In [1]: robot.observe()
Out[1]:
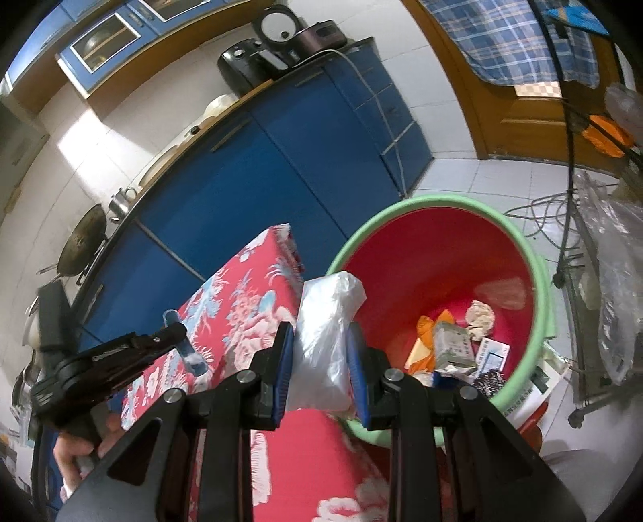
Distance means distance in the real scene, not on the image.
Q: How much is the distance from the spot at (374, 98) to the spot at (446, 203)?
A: 96.7 centimeters
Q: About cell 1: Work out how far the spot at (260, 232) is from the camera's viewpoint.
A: 76.6 centimeters
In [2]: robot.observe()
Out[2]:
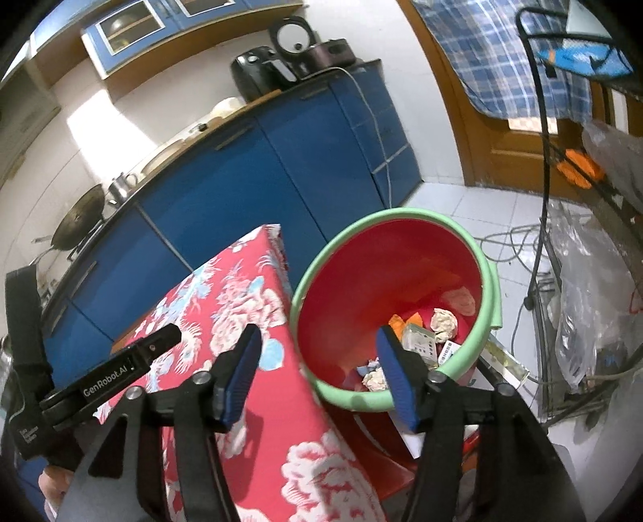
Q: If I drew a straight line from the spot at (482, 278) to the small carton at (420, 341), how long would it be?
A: 20.9 centimeters
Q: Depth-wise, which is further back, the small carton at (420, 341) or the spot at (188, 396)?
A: the small carton at (420, 341)
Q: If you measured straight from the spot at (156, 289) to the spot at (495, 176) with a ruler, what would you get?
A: 153.4 centimeters
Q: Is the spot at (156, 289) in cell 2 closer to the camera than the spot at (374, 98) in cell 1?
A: yes
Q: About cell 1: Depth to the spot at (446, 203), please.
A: 22.9 centimeters
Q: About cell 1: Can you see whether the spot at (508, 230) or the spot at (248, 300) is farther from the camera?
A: the spot at (248, 300)
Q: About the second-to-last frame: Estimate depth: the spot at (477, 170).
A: 97.4 centimeters
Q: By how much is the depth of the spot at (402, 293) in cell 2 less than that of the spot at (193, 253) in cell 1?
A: 23.4 centimeters
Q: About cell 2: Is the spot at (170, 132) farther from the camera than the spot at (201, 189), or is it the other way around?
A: the spot at (170, 132)
